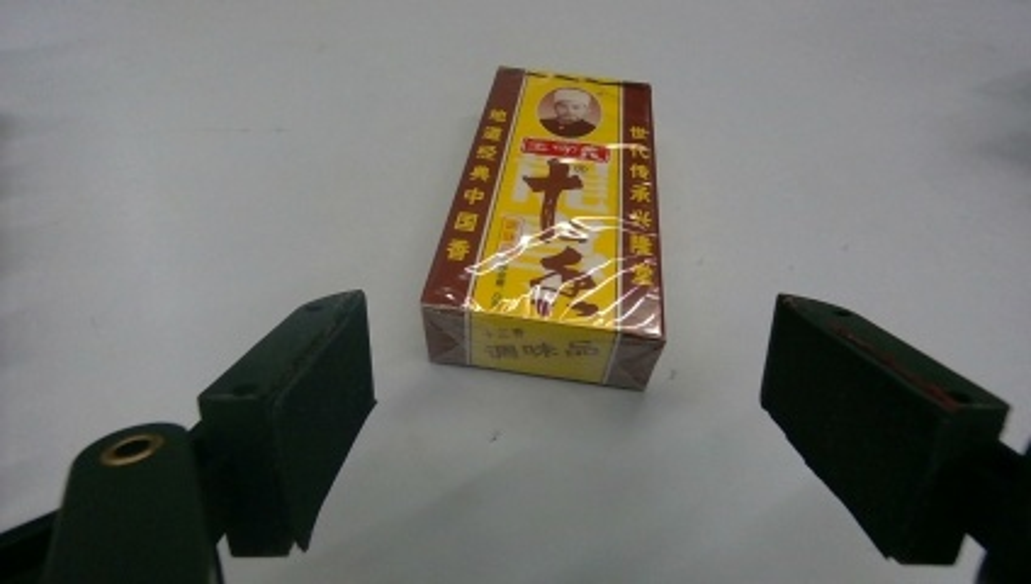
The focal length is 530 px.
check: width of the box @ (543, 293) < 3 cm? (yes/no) no
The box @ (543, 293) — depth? 13.0 cm
